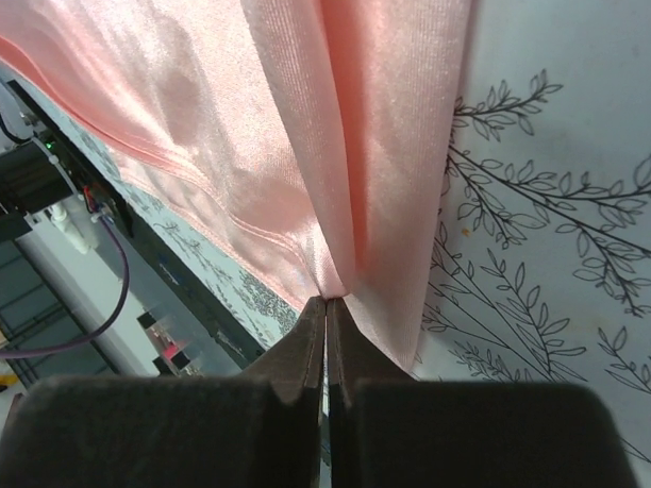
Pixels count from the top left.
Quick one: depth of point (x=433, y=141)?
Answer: 89 mm
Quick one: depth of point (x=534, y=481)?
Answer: 28 mm
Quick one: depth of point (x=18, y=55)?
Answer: 207 mm
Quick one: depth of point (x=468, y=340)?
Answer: 123 mm
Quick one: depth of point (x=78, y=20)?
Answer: 183 mm
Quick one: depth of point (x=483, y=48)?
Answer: 72 mm
